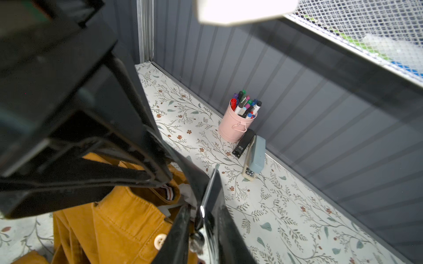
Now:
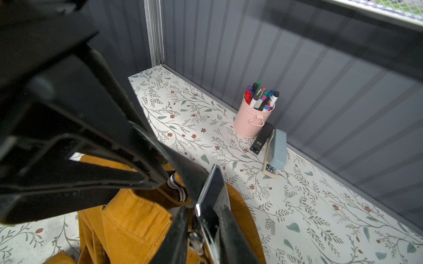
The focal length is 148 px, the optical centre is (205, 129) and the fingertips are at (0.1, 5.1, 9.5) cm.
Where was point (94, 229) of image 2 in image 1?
[72, 228]
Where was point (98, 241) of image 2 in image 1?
[76, 240]
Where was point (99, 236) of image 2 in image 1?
[78, 235]
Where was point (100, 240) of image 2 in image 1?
[78, 239]
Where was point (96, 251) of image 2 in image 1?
[73, 250]
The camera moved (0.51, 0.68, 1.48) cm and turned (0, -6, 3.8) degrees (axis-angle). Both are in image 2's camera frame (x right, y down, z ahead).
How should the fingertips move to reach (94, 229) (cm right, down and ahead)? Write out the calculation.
Match in image 1: (72, 228)
Lens distortion: small, but non-square pixels can throw off triangulation
Depth by eye ≈ 25.1 cm
Right of the camera ≈ -18.7 cm
Down from the camera ≈ 15.9 cm
From the fingertips = (right, down, depth) - fingertips = (-18.7, 15.9, 25.1) - (0.1, 5.1, 9.5) = (-18.8, 10.8, 15.6) cm
Between the fingers? no
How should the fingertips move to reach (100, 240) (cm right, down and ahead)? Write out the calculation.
Match in image 1: (78, 239)
Lens distortion: small, but non-square pixels can throw off triangulation
Depth by eye ≈ 24.3 cm
Right of the camera ≈ -17.2 cm
Down from the camera ≈ 17.1 cm
From the fingertips = (right, down, depth) - fingertips = (-17.2, 17.1, 24.3) - (0.1, 5.1, 9.5) = (-17.3, 12.0, 14.8) cm
Between the fingers? no
